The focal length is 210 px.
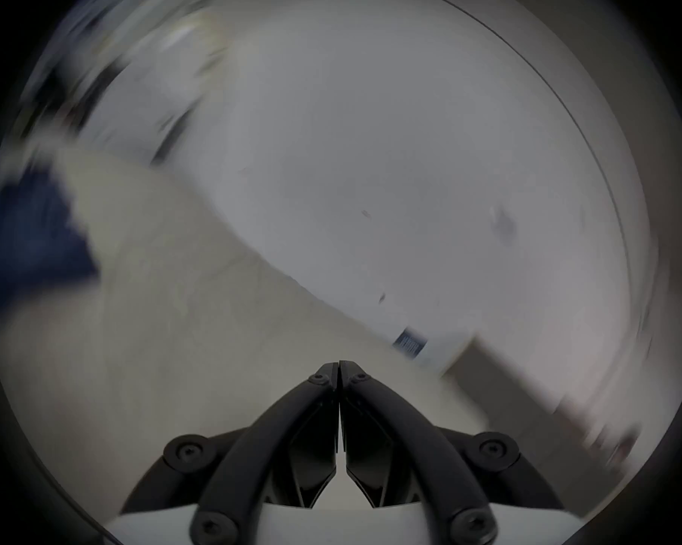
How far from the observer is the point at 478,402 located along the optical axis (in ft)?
2.33

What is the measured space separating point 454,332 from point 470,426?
2.110 ft

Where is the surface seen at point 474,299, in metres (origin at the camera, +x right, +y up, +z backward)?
(0.793, -0.163, -1.112)

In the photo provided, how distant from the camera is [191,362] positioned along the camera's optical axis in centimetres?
29.4

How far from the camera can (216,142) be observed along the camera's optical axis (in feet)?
3.04

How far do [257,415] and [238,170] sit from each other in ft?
3.62

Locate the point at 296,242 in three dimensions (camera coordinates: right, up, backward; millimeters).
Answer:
(-222, 150, -1034)

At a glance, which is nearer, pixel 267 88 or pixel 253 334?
pixel 253 334

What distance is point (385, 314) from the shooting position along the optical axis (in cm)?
111.6

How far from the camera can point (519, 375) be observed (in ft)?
2.04

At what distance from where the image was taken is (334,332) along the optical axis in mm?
780

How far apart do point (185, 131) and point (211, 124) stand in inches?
8.02

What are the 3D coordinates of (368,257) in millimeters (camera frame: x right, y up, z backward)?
(137, 75, -1056)

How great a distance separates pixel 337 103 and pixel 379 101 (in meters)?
0.22

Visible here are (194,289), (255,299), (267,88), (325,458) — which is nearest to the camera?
(325,458)

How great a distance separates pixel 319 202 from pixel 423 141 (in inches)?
25.50

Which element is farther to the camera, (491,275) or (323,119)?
(491,275)

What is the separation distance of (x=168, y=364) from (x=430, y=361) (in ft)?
4.32

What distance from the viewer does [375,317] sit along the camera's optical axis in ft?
3.67

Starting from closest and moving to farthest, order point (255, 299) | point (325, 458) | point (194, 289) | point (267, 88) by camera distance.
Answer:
1. point (325, 458)
2. point (194, 289)
3. point (255, 299)
4. point (267, 88)

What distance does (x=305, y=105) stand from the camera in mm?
899

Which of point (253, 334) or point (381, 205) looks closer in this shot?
point (253, 334)

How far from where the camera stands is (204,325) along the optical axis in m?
0.39
